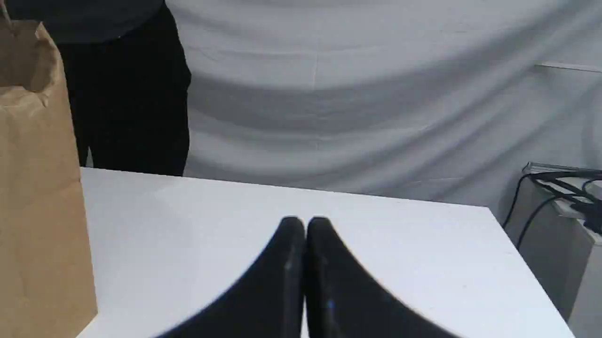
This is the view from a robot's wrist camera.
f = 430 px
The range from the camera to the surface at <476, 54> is 1219 mm.
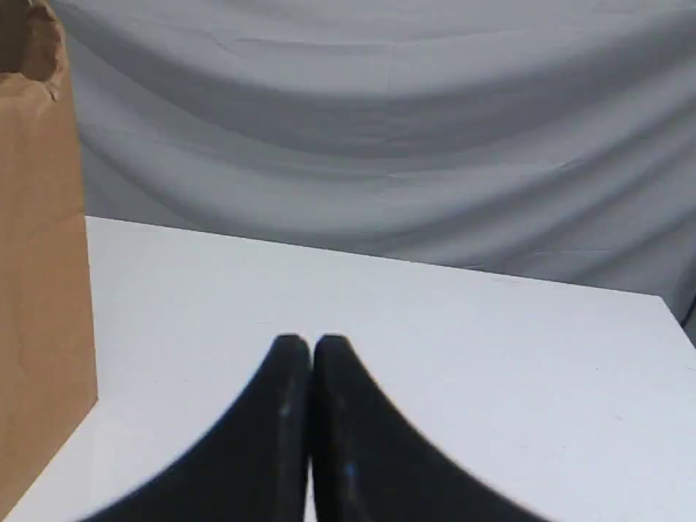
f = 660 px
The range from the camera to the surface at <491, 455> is 467 mm.
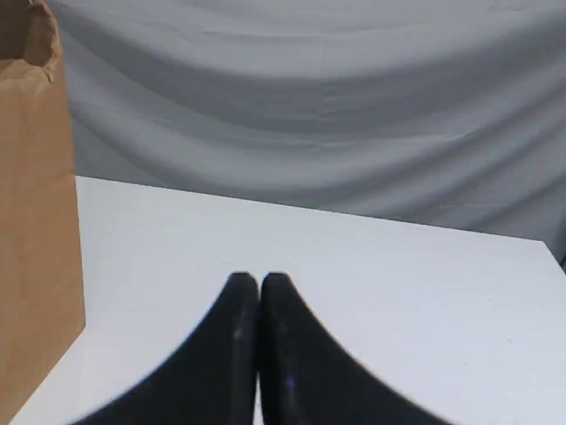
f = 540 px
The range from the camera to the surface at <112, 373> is 422 mm.
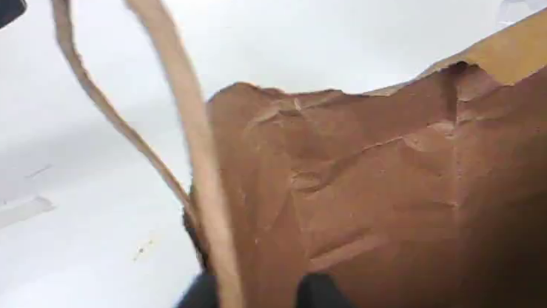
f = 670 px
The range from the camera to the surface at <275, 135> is 239 mm.
